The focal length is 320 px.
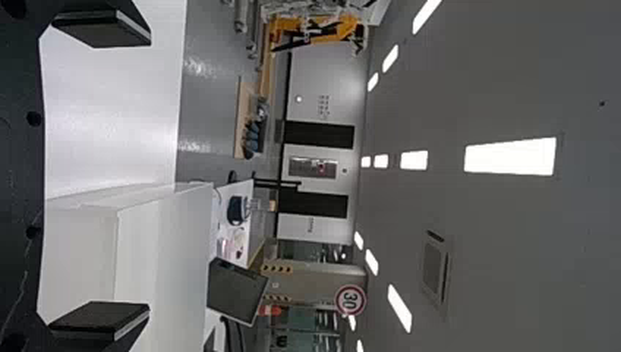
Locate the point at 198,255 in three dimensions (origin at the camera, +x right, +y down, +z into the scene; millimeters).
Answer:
(-187, 135, 524)

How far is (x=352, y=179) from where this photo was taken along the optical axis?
863.0cm

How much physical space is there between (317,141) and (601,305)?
6.920 m

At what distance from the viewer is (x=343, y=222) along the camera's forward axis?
8672 mm

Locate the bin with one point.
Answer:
(147, 257)

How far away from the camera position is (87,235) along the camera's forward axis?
268 millimetres

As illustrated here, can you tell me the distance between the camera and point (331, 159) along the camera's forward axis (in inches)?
335.14

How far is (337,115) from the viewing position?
8.498 metres

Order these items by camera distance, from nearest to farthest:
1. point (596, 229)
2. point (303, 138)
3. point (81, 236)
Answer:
point (81, 236) < point (596, 229) < point (303, 138)

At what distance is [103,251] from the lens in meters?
0.266

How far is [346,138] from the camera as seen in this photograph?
8507 mm

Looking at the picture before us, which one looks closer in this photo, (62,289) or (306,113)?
(62,289)

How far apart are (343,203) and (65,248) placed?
8473 millimetres

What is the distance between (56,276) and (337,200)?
27.620ft

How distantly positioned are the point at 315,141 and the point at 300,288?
3604mm

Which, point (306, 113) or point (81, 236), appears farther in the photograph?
point (306, 113)

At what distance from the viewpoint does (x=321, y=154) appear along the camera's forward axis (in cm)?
845.9

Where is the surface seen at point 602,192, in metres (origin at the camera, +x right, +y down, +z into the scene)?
(1.527, 0.097, 1.646)
